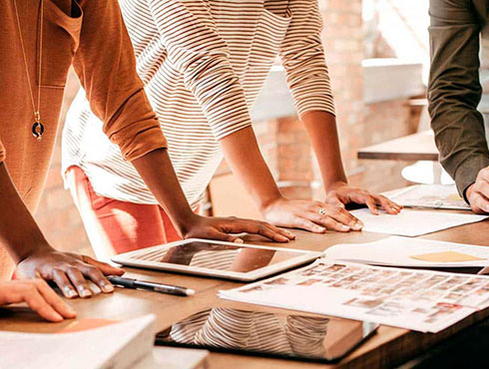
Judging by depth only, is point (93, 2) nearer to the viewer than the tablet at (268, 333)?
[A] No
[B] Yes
A
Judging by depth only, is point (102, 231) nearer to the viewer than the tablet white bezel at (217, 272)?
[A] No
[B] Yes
A
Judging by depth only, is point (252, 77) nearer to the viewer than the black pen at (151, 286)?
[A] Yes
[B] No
B
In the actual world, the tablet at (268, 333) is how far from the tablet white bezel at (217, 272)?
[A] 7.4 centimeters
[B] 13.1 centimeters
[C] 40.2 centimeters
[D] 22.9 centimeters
D
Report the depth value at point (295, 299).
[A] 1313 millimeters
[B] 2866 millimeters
A
